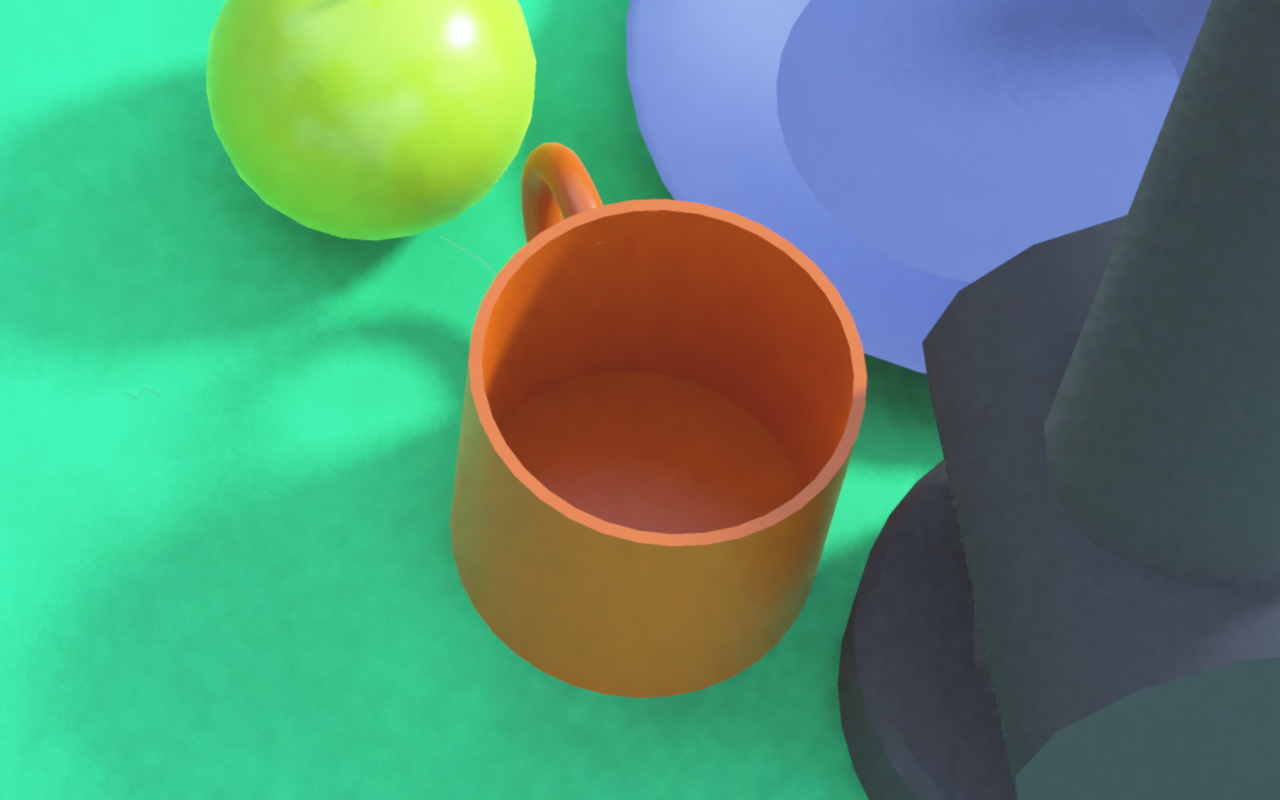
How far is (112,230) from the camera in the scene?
96.6cm

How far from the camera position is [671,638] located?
889 millimetres

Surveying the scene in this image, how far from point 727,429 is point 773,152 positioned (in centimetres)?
8.3

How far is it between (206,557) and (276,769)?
0.192ft

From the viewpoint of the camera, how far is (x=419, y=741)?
2.969 ft

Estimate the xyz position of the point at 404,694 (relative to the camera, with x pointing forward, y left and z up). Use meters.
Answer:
(0.911, 0.056, -0.071)

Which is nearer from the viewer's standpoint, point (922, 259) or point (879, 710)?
point (879, 710)

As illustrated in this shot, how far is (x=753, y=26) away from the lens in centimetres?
100.7

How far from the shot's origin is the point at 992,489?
0.827 m

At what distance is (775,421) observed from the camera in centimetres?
94.4

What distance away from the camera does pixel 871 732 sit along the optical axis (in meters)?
0.886

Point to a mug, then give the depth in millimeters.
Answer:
[649, 431], 948 millimeters

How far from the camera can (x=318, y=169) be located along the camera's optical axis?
0.921 m

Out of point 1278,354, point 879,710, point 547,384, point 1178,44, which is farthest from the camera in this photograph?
point 1178,44

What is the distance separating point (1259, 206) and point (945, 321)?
0.584 ft

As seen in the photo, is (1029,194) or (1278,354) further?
(1029,194)

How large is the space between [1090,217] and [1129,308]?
0.830 ft

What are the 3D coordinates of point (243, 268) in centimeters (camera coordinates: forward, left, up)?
(96.5, 10.1, 3.3)
